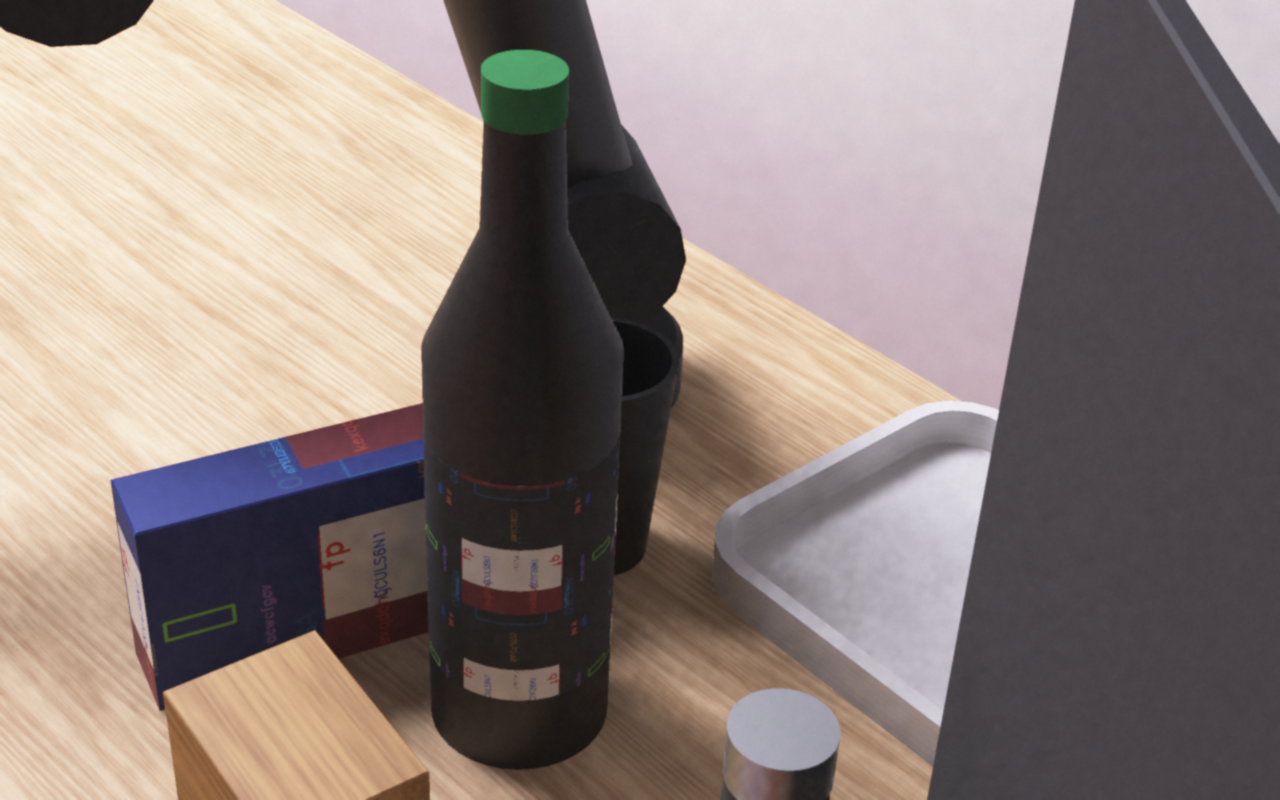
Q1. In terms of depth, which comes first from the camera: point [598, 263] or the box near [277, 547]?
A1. box near [277, 547]

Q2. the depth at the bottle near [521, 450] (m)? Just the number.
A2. 0.715

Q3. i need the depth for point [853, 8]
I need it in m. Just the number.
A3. 1.156

